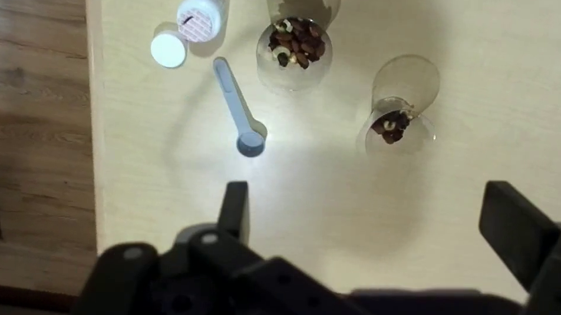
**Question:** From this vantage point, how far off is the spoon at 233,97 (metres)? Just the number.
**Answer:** 0.588

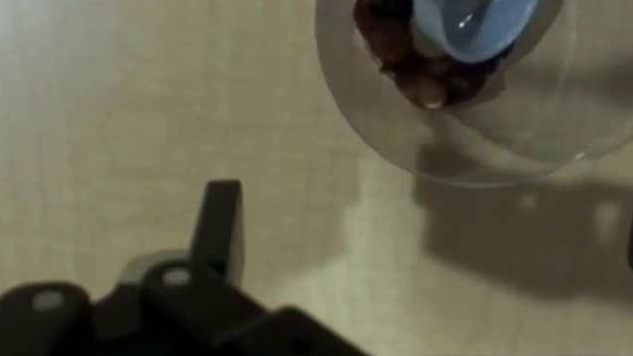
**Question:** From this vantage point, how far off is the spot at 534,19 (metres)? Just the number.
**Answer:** 0.246

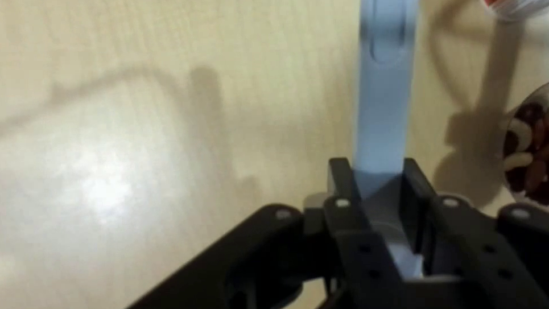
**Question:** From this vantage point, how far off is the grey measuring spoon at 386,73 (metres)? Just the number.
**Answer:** 0.145

